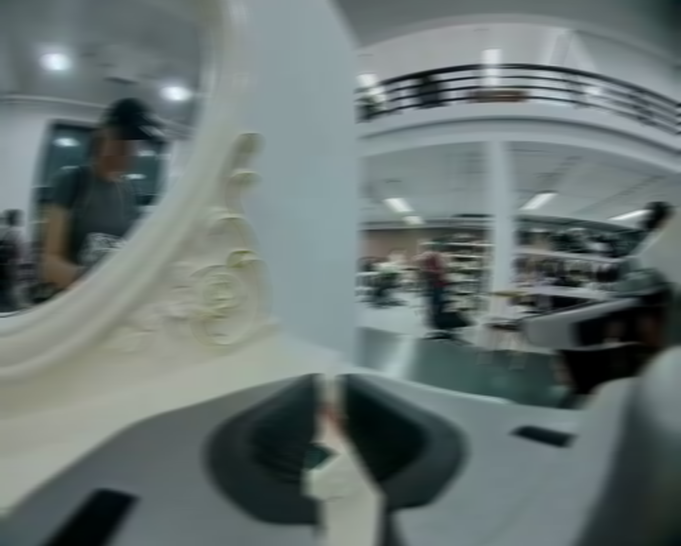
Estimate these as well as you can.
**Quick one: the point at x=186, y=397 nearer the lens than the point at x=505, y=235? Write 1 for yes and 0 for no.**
1

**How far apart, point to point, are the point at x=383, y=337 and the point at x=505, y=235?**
5.9 feet

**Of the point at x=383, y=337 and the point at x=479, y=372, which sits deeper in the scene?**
the point at x=383, y=337

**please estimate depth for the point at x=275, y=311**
1.2 feet

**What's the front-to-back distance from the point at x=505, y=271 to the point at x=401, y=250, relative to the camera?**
8.8 feet

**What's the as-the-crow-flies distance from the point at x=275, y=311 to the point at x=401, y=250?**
14.5 feet

